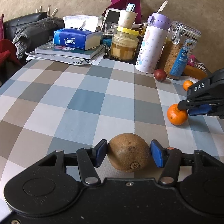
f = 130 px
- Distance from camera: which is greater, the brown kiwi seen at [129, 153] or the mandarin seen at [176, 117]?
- The mandarin
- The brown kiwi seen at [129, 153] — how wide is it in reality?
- 4.8 centimeters
